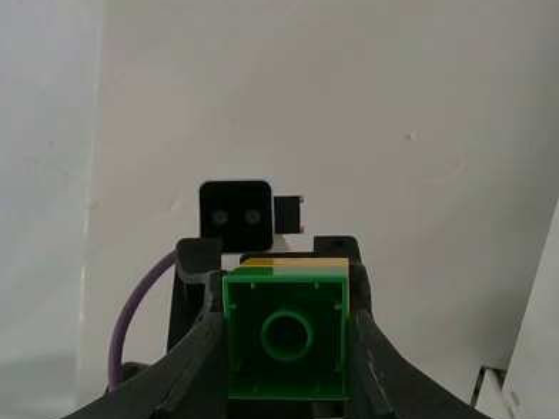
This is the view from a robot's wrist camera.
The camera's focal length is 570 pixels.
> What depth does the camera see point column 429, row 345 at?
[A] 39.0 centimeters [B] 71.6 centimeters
B
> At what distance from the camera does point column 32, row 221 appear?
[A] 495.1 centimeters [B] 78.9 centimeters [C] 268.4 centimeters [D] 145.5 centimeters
B
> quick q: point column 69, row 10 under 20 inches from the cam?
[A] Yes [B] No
B
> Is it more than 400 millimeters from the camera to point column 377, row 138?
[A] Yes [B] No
A
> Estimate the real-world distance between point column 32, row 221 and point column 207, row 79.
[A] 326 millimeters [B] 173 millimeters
A
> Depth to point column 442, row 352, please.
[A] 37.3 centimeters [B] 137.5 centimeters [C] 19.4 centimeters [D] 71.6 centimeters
D
